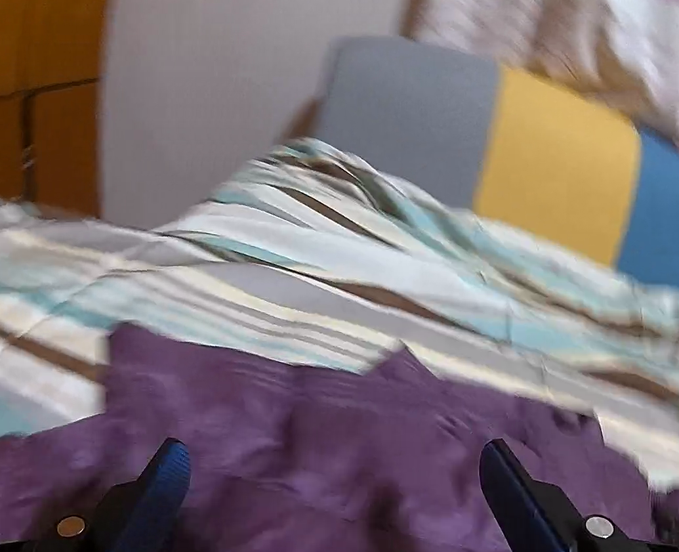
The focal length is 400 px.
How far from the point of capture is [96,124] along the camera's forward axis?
1281mm

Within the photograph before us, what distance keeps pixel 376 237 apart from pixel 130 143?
119.2cm

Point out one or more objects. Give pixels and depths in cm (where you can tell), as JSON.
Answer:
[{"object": "jacket", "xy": [304, 522]}, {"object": "duvet", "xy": [271, 279], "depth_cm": 40.2}]

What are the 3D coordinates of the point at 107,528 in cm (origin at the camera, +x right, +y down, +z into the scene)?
(-4.9, 5.0, 6.2)

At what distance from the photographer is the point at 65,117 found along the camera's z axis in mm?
1104

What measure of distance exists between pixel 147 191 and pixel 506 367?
1.432 m

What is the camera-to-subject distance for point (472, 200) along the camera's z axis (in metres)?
0.838

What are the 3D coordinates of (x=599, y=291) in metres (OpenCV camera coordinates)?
(0.589, 0.015, 0.789)

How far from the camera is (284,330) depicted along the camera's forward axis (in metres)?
0.340

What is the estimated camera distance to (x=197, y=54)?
1145 mm

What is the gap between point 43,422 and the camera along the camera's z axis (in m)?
0.204

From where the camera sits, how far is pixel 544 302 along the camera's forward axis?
719mm

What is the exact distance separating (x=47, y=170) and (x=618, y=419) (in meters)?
1.585

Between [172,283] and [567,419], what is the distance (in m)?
0.364

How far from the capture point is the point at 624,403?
345mm

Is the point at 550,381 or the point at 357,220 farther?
the point at 357,220

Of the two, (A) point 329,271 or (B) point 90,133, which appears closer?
(A) point 329,271

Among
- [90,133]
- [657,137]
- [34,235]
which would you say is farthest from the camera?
[90,133]
